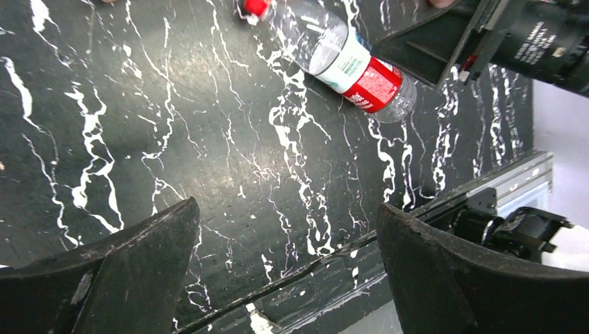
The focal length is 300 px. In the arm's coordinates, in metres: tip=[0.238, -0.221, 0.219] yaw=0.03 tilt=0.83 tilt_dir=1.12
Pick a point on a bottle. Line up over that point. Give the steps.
Bottle: pixel (313, 36)
Spot straight below the gripper: (204, 160)
Error right in the image ≈ 0.113 m
Error up in the image ≈ 0.133 m
Image right, in the arm's axes = (cos(yaw), sin(yaw)) = (cos(0.03), sin(0.03)) = (1.000, 0.030)
Image up, in the arm's axes = (-sin(yaw), cos(yaw)) = (-0.030, 1.000)
Move = error right × image right + error up × image up = 0.113 × (1.000, 0.030) + 0.133 × (-0.030, 1.000) = (0.109, 0.136) m
Target = tip + move = (0.238, -0.221) + (0.109, 0.136) = (0.347, -0.085) m
Length of the move = √(0.109² + 0.136²) = 0.174 m
Lined up to begin with (within 0.02 m)? 0.174 ≥ 0.02, so no
